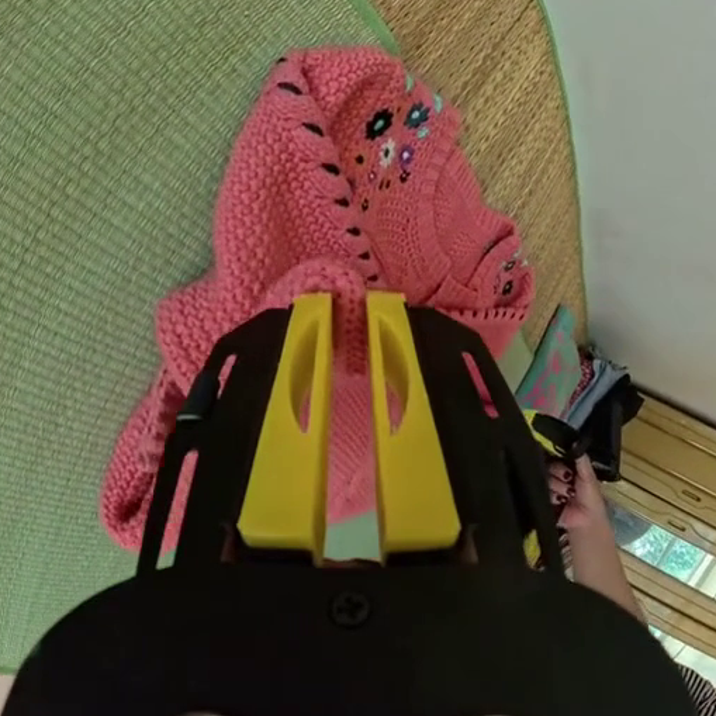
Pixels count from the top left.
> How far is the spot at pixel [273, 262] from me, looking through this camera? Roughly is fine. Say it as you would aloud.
Twenty-two centimetres.
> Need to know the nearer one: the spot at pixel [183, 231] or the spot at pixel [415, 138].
The spot at pixel [183, 231].
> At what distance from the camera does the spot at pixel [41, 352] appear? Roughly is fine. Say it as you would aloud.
Nineteen centimetres.
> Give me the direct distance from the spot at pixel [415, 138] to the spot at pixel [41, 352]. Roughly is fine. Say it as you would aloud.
Thirty-one centimetres.
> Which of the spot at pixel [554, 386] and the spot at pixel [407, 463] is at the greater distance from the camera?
The spot at pixel [554, 386].
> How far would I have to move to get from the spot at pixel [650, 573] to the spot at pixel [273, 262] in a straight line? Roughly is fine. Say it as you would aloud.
One hundred eighty-two centimetres.
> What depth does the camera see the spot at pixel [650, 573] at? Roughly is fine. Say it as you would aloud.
One hundred twenty centimetres.
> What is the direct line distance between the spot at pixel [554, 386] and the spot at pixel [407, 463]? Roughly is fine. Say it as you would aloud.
Ninety-four centimetres.
